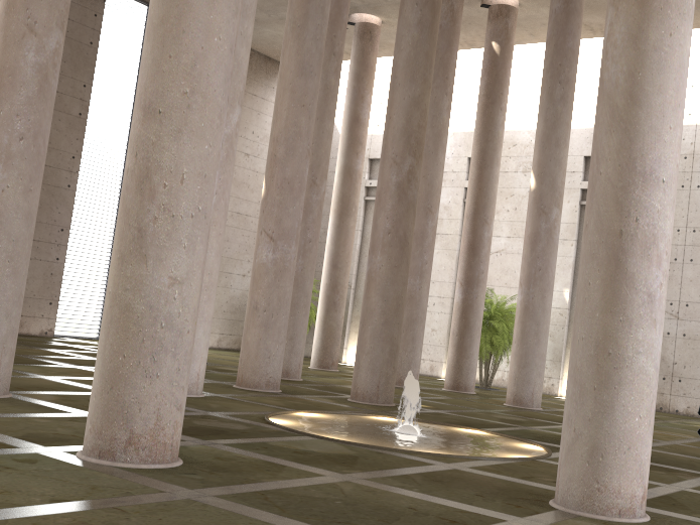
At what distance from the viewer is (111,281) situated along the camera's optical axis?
25.5ft

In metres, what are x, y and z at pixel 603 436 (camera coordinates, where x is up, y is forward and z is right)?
(-1.50, 7.56, 2.18)

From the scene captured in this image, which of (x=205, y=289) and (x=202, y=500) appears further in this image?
(x=205, y=289)

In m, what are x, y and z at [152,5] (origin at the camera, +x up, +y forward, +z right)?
(2.25, 7.94, -1.72)

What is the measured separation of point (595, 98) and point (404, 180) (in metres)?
12.9

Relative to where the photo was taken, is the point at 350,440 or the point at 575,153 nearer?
the point at 350,440

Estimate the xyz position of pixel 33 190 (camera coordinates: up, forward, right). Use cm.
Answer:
(88, 1129, -388)

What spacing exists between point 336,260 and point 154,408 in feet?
60.4

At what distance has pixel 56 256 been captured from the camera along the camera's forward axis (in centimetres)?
2604

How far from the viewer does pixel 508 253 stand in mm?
28131

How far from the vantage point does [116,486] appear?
22.0 ft

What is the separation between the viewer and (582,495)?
7.59 meters

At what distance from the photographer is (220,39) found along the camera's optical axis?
7896mm

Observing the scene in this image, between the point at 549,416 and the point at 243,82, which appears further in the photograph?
the point at 549,416

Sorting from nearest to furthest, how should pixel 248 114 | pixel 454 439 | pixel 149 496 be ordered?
1. pixel 149 496
2. pixel 454 439
3. pixel 248 114

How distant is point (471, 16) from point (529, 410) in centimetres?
1192

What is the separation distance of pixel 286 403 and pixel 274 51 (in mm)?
19640

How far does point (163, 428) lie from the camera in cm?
766

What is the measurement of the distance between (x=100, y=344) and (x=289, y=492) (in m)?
2.08

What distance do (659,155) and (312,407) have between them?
26.5ft

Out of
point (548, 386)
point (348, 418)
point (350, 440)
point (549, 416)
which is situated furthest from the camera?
point (548, 386)

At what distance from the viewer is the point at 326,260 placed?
26.1m

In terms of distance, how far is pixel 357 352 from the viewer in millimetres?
16464
